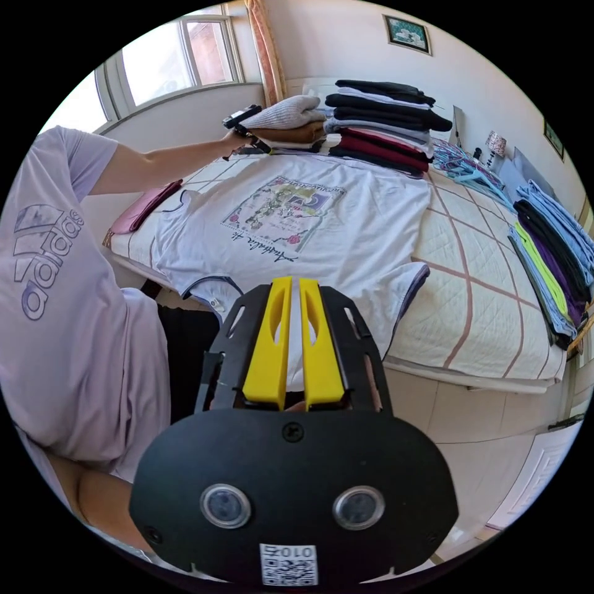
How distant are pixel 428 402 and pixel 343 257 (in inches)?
31.15

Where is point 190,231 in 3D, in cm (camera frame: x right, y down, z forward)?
(-23.6, -16.0, 33.1)

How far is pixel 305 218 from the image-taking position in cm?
29.1

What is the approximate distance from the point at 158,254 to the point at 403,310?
0.529m

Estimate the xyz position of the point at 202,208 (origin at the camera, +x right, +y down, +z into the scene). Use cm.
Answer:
(-22.7, -23.0, 35.3)

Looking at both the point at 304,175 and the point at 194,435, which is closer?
the point at 194,435

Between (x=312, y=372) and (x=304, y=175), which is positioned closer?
(x=312, y=372)

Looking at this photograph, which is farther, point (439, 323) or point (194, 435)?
point (439, 323)

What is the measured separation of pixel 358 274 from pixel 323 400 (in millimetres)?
210

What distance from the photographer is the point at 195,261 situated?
0.313 m

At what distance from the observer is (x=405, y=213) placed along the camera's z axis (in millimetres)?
286

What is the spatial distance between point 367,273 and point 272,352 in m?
0.208

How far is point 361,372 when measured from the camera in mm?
65

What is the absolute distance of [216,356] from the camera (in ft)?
0.233

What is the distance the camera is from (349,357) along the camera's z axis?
71 mm

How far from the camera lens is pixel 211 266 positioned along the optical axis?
0.992ft

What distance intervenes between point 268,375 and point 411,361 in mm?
286

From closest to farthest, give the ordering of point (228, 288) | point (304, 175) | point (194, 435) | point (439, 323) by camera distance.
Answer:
point (194, 435) → point (439, 323) → point (228, 288) → point (304, 175)

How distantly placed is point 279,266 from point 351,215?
0.540 ft

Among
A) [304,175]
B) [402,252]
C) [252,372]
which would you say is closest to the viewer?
[252,372]

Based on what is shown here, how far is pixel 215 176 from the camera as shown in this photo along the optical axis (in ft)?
1.592

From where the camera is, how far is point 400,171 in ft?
1.259

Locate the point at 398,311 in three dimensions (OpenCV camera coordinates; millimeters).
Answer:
(142, 12, 215)
